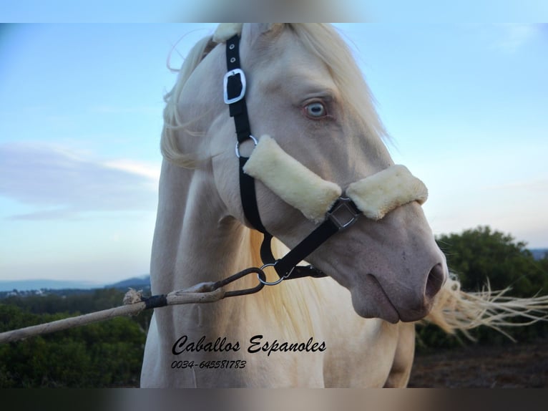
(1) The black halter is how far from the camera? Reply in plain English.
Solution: It's 1.38m away.
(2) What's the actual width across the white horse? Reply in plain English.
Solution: Roughly 0.54m.
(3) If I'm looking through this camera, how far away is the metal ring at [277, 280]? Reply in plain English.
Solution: It's 1.51m away.
